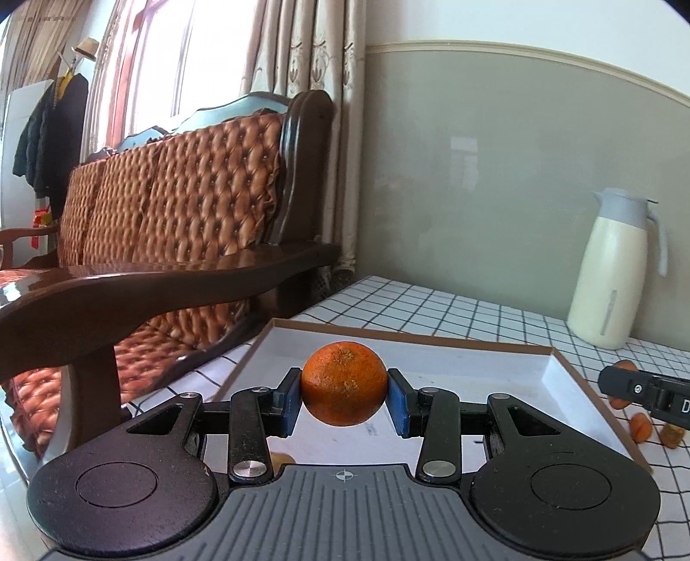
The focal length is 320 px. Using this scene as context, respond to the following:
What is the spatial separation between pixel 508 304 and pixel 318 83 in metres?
0.652

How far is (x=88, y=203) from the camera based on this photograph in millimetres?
1028

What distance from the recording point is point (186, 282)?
34.9 centimetres

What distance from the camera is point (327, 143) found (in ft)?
2.138

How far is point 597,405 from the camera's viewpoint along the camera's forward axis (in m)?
0.222

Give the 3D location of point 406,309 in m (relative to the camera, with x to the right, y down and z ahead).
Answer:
(0.103, 0.020, 0.541)

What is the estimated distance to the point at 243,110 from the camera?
0.657 m

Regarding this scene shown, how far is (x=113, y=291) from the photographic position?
0.844 feet

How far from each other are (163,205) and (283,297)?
18.11 inches

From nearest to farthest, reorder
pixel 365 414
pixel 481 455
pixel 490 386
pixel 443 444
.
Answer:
pixel 443 444, pixel 365 414, pixel 481 455, pixel 490 386

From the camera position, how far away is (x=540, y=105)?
1.586 feet

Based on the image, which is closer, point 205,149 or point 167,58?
point 205,149

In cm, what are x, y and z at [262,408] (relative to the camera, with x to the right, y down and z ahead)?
(-2.6, 3.6, 9.7)

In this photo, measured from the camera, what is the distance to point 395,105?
624mm

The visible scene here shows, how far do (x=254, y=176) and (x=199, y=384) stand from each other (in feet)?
1.480

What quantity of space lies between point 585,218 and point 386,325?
18.47 inches

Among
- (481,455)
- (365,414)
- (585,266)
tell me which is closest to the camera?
(365,414)

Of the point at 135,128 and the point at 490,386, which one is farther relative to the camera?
the point at 135,128

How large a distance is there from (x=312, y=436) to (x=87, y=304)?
0.242 metres

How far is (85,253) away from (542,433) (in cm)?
142.8

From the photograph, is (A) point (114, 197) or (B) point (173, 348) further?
(A) point (114, 197)

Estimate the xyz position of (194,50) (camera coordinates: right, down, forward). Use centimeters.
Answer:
(-64.6, -105.8, 96.3)

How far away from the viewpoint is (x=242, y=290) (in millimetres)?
442
